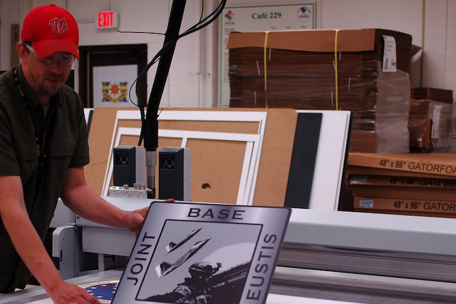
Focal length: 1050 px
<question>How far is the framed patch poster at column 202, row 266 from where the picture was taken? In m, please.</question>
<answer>Around 2.80 m.</answer>
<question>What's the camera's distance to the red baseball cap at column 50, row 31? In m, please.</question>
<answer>Approximately 2.86 m.</answer>
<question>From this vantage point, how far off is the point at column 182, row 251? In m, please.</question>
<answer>The camera is 2.86 m from the point at column 182, row 251.</answer>
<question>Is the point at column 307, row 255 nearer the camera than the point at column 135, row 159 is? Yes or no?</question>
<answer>Yes</answer>
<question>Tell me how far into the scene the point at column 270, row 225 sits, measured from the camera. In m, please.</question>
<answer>2.82 m, roughly.</answer>
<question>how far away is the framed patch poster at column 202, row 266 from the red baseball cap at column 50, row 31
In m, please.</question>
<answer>Somewhere around 0.76 m.</answer>
